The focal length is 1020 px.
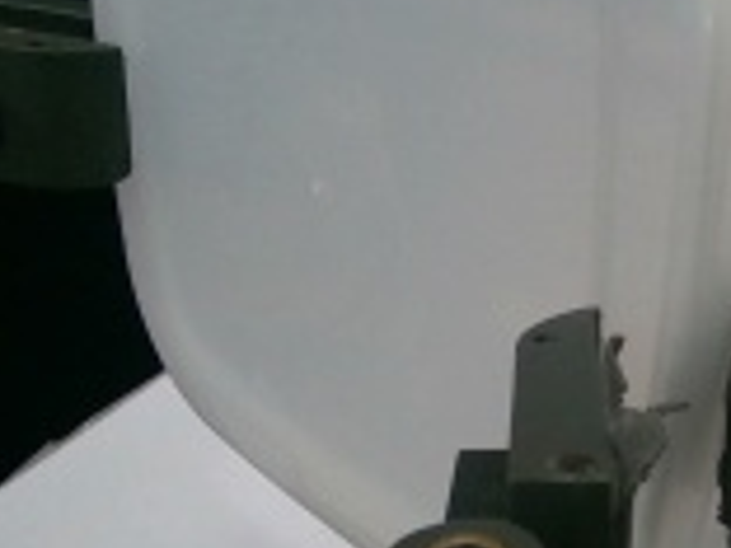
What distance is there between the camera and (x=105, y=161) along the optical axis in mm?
195

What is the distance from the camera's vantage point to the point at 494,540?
0.068 meters

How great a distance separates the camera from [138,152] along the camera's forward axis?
20.2 centimetres

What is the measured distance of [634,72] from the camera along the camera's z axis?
0.097 m

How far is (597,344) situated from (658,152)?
0.020 meters

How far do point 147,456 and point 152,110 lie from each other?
382 mm

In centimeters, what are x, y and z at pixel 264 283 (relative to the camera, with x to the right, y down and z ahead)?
(-1.7, 0.2, 18.7)

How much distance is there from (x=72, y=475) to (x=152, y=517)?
6.7 cm

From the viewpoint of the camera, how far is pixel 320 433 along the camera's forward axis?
18.7 cm

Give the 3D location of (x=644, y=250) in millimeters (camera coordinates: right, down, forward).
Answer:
(29, -3, 103)

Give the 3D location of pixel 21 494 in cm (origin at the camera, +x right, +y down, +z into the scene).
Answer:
(-17.1, 11.4, 56.1)

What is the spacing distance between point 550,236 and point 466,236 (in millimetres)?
20

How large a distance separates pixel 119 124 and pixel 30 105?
0.020m

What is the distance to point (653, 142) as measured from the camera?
0.097 meters

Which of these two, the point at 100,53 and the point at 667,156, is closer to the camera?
the point at 667,156

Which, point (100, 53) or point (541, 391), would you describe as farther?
point (100, 53)

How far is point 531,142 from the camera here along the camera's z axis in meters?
0.118

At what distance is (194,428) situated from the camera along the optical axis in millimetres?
551

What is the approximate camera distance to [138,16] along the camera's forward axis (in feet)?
0.614

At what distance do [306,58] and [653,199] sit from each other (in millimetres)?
74
